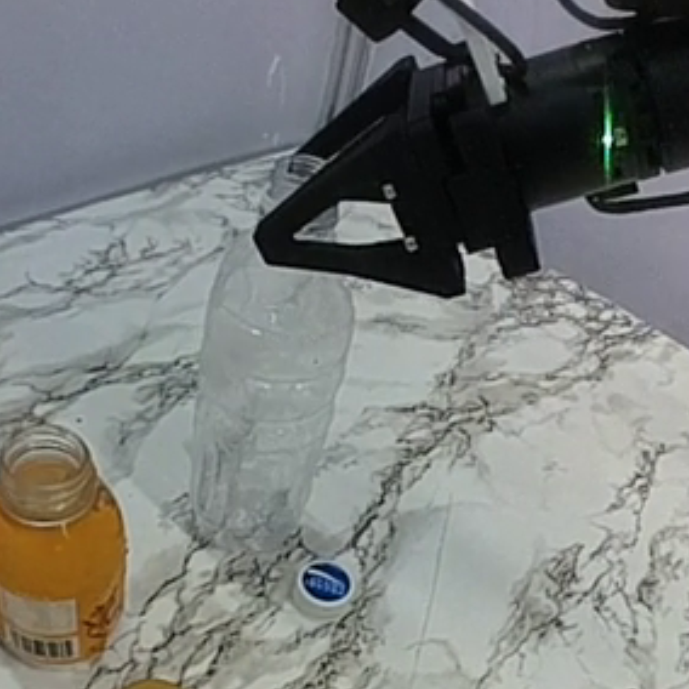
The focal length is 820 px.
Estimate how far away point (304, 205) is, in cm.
29.8
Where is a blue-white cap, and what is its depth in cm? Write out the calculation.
Pixel: (321, 585)
Opposite edges: (294, 589), (357, 589)
Size in the image = 357 - 294 = 63 px
True size: about 3.2 cm
Distance from the camera = focal length * true size / size in the image = 820 * 3.2 / 63 = 41.7 cm
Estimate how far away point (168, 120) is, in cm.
75.8
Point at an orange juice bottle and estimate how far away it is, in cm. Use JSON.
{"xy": [52, 525], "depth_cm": 30.0}
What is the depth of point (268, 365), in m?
0.349
